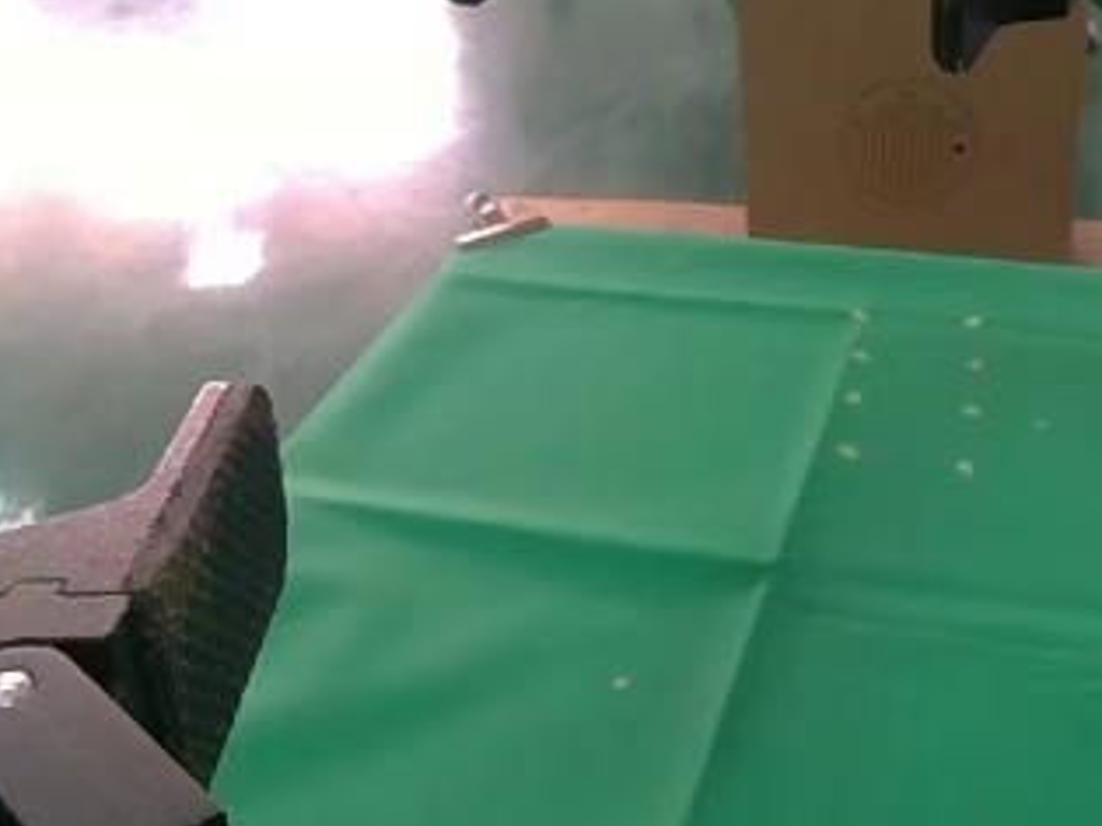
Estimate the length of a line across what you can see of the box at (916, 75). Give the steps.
Actual size ≈ 36.5 cm
Edge pixels: (740, 61), (1082, 90)
Apparent size = sqrt((1082 - 740)^2 + (90 - 61)^2) = 343 px
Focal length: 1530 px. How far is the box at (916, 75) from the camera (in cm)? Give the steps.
Distance from the camera = focal length * actual size / apparent size = 1530 * 36.5 / 343 = 162.8 cm
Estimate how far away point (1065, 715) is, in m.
0.728
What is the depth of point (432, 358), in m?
0.989
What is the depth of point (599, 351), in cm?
99.7
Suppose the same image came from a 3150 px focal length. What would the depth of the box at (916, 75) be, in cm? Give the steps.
Distance from the camera = focal length * actual size / apparent size = 3150 * 36.5 / 343 = 335.2 cm
